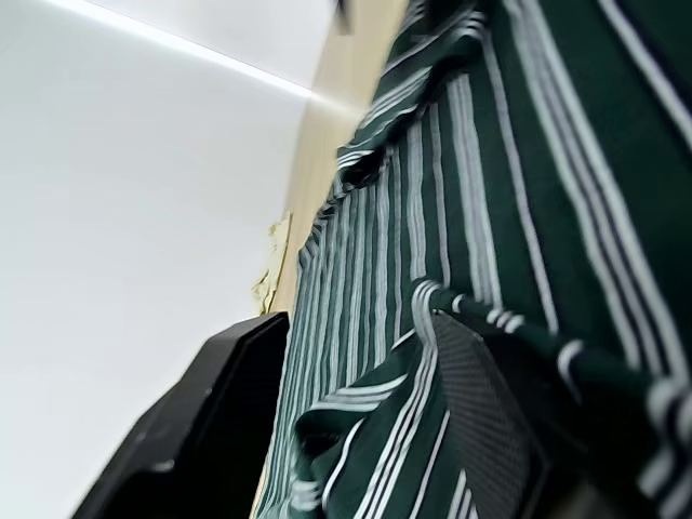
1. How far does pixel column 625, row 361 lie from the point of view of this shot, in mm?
79 mm
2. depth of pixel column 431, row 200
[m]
0.177 m
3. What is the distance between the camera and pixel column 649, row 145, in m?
0.086 m
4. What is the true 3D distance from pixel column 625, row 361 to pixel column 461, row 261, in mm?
71 mm
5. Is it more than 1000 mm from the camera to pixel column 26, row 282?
no
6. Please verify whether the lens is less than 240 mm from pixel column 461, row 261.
yes
